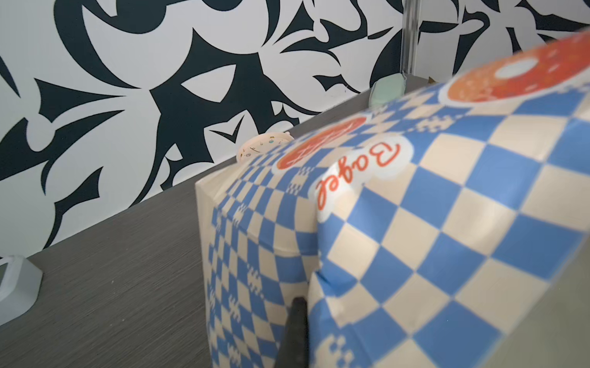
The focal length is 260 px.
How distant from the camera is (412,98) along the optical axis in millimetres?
107

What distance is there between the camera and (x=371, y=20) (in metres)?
0.675

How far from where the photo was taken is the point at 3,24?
364 millimetres

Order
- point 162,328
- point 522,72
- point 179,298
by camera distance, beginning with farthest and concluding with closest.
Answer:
point 179,298
point 162,328
point 522,72

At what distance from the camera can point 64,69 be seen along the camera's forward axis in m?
0.417

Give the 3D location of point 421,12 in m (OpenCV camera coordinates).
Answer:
(0.366, -0.463, 0.702)

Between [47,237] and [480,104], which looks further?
[47,237]

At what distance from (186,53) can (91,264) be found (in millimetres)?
377

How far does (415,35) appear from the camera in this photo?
741 mm

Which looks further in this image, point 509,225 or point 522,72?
point 522,72

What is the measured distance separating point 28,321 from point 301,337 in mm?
497

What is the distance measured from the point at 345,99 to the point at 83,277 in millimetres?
684

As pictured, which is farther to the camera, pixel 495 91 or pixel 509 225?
pixel 495 91

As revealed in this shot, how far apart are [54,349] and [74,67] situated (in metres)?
0.379

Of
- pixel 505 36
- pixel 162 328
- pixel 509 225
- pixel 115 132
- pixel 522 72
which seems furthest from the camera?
pixel 505 36

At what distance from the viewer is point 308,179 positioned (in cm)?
9.2

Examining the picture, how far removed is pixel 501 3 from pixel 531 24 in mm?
80

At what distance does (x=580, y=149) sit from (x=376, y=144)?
47 millimetres

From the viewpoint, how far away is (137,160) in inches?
20.93

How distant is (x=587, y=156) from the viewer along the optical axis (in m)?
0.053

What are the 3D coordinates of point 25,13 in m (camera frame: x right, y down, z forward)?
(-0.380, -0.226, 0.369)

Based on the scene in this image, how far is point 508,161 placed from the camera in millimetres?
59

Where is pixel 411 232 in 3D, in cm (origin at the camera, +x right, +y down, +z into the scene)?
(3.1, 1.2, 6.8)
